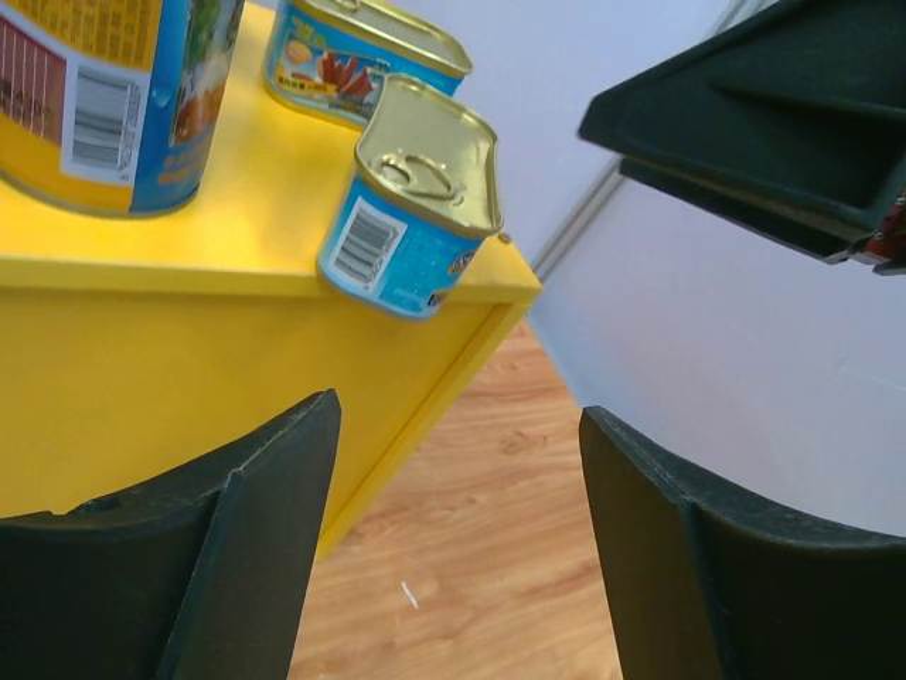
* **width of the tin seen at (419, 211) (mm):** 48
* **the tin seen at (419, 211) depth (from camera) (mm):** 177
